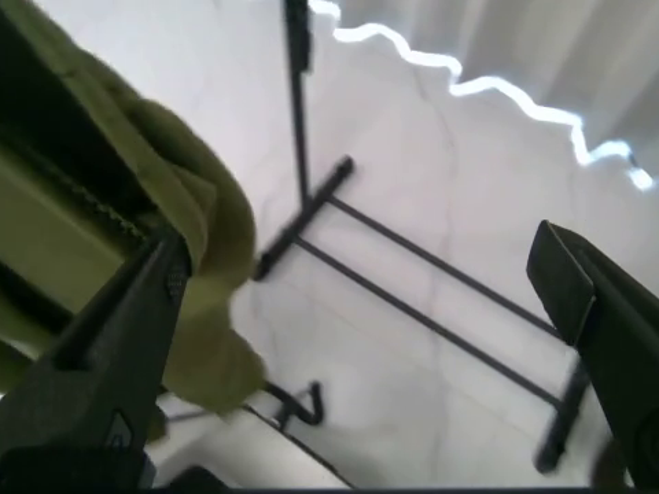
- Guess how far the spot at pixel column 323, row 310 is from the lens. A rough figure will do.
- Approximately 102 cm.
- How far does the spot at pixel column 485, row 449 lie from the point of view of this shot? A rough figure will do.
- Approximately 89 cm.
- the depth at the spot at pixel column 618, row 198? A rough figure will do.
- Approximately 118 cm.
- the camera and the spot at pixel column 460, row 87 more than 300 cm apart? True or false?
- False.
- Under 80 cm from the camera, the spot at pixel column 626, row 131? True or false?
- False.
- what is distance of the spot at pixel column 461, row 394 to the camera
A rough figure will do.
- Approximately 94 cm.
